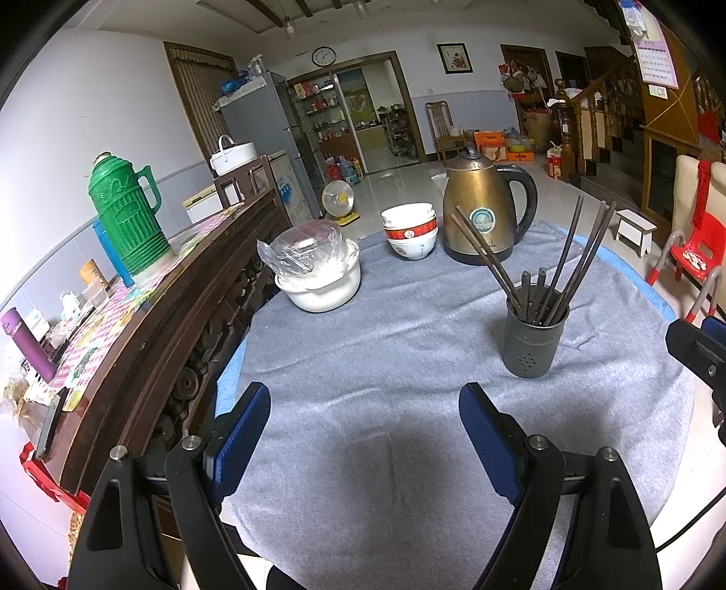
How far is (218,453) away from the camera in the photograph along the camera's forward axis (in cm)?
6.7

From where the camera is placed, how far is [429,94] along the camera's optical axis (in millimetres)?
3345

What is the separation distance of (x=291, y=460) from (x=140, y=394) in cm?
25.3

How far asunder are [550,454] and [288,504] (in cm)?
32.9

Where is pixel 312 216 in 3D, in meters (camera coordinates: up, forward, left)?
(0.983, 2.741, 0.517)

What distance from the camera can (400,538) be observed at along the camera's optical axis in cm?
22.1

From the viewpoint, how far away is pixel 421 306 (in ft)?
1.62

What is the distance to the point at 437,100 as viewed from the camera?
3395 mm

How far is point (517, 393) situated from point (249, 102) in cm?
315.2

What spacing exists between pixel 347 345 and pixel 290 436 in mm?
182

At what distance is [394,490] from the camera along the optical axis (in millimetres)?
268

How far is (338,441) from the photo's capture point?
0.34 metres

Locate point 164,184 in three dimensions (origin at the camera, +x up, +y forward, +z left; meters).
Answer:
(0.901, 1.453, 1.401)

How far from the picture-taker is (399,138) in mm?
4256

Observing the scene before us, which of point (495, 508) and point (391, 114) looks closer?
point (495, 508)

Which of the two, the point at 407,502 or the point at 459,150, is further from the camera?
the point at 459,150

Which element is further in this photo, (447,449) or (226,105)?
(226,105)

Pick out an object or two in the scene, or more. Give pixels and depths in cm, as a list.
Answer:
- dark carved wooden sideboard (182, 318): 43.4 cm
- grey cloth (363, 363): 43.2 cm
